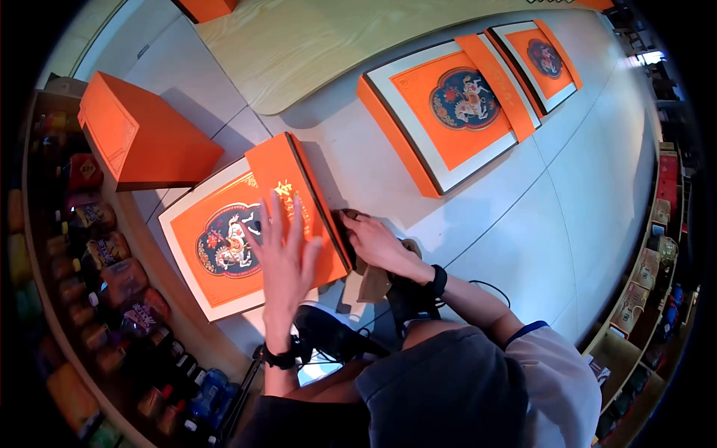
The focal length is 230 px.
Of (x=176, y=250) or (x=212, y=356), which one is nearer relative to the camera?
(x=176, y=250)

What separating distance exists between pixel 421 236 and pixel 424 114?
272 mm

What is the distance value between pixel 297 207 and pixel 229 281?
227 millimetres

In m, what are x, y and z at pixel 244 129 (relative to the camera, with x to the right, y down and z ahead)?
(-0.258, -0.223, 0.453)

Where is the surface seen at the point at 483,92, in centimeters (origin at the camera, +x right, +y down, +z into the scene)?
(26.3, -27.5, 36.0)

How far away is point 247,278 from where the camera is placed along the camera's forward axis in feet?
1.31

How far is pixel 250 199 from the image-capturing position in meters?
0.38

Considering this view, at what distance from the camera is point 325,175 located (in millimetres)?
482

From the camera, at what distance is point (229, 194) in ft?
1.22

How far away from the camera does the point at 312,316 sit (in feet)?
1.60

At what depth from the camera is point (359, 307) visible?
1.781ft

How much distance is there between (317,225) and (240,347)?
0.49m

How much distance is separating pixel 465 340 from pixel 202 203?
460 mm

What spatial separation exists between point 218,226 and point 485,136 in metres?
0.55

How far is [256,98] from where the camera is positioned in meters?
0.34

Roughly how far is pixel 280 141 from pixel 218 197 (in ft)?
0.51

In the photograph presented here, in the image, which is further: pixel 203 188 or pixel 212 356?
pixel 212 356

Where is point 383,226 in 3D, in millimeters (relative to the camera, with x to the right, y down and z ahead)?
(51, 0, 419)

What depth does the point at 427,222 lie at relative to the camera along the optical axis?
1.682 ft

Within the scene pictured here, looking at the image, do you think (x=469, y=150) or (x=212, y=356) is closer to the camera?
(x=469, y=150)

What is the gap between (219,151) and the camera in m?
0.45
